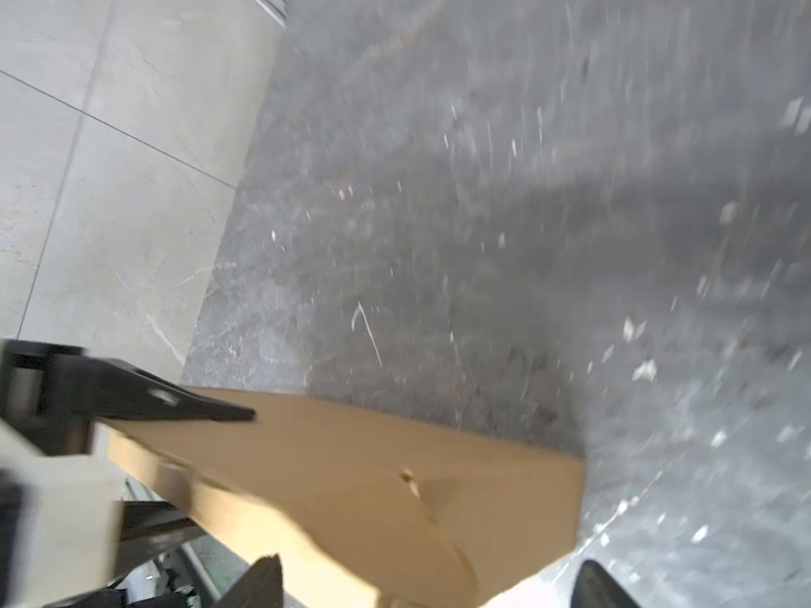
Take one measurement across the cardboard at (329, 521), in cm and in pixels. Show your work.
Actual span ≈ 17.4 cm
Opposite edges: (139, 480), (540, 568)
Span in pixels = √((540 − 139)² + (568 − 480)²) = 411 px
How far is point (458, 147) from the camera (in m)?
0.356
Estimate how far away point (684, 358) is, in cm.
22.7
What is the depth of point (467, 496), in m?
0.152
